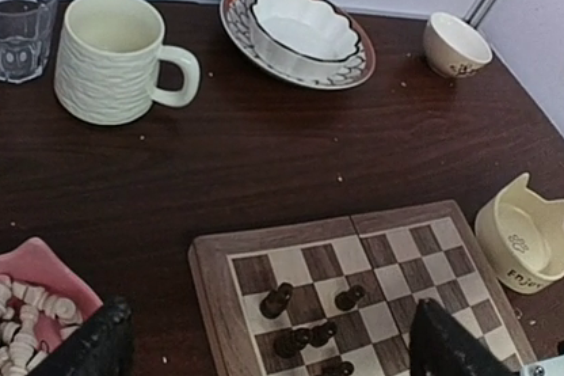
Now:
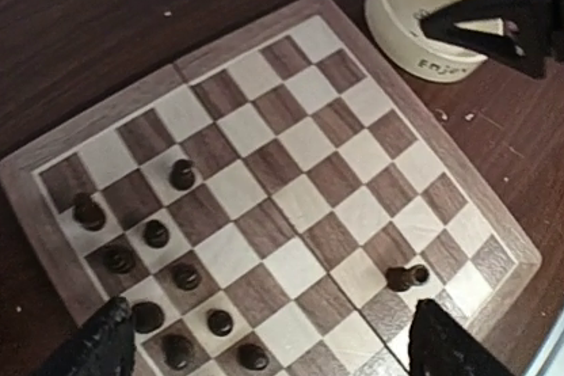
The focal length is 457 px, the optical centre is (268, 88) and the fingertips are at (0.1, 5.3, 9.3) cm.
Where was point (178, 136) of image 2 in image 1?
[345, 270]
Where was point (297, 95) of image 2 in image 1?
[429, 269]
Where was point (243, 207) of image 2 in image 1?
[381, 336]
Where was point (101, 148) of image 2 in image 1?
[286, 258]
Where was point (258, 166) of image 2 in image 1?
[397, 310]
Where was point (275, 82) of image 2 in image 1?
[416, 255]
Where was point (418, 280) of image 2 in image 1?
out of view
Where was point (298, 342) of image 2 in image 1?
out of view
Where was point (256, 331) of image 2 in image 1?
out of view
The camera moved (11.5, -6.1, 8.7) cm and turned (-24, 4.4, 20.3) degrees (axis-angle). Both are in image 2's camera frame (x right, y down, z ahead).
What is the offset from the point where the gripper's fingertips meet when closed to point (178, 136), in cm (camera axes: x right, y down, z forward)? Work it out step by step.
Match in image 1: (345, 270)
Lens distortion: too large to triangulate
Estimated depth ≈ 29.2 cm
Right of the camera ≈ -5.9 cm
Down from the camera ≈ 3.1 cm
Offset = (right, down, depth) - fingertips = (-5.9, 3.1, 29.2) - (0.1, 5.3, 9.3) = (-6.0, -2.2, 19.9) cm
Between the fingers? no
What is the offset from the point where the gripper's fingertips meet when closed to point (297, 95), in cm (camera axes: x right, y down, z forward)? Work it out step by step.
Match in image 1: (429, 269)
Lens distortion: too large to triangulate
Estimated depth ≈ 32.4 cm
Right of the camera = (x - centre x) × depth / focal length = (297 - 268) × 32.4 / 457 = 2.1 cm
Down from the camera = (y - centre y) × depth / focal length = (95 - 88) × 32.4 / 457 = 0.5 cm
Offset = (right, down, depth) - fingertips = (2.1, 0.5, 32.4) - (0.1, 5.3, 9.3) = (2.0, -4.8, 23.1) cm
Between the fingers? no
